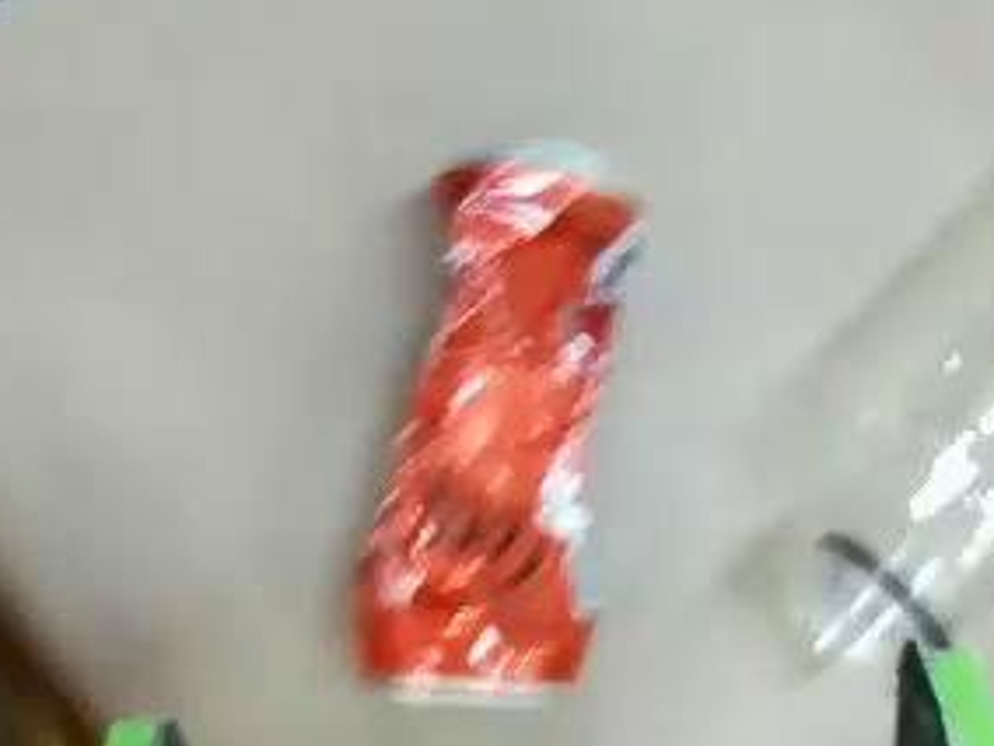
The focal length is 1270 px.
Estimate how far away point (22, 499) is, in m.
0.304
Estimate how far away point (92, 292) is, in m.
0.312
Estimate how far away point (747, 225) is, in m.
0.332
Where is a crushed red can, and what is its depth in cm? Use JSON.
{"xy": [467, 590], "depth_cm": 26.9}
